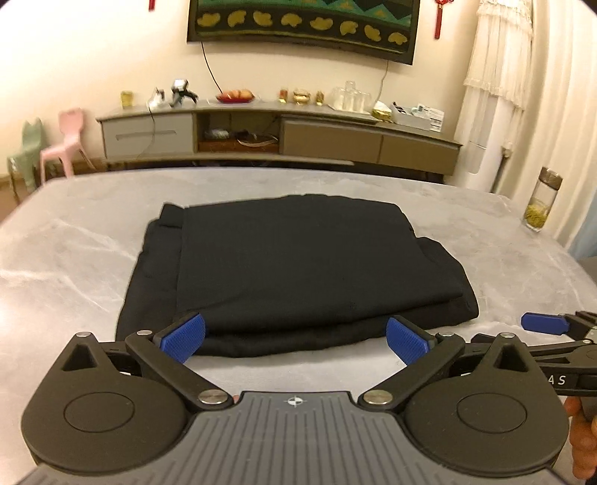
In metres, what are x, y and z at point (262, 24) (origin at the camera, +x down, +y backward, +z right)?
(-1.369, -1.274, -0.198)

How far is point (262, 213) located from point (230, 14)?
164.7cm

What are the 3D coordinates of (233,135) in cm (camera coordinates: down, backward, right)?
(-72.5, -161.8, -38.7)

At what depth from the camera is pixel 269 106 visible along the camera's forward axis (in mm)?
1500

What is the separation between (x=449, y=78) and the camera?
1606 millimetres

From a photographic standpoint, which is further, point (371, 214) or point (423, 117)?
point (423, 117)

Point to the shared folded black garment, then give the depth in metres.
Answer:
(295, 269), 0.290 metres

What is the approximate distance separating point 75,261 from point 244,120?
159.9cm

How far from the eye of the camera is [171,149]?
4.786ft

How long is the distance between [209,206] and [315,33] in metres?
1.622

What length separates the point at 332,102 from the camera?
66.38 inches

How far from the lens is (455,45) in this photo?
1432mm

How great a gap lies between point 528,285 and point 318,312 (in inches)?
15.85

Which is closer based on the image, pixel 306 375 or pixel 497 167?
pixel 306 375

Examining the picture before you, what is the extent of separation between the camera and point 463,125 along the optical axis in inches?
62.24

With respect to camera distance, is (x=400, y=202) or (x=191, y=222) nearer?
(x=191, y=222)

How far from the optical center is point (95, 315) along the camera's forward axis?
239 mm

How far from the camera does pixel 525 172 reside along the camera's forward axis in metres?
1.443
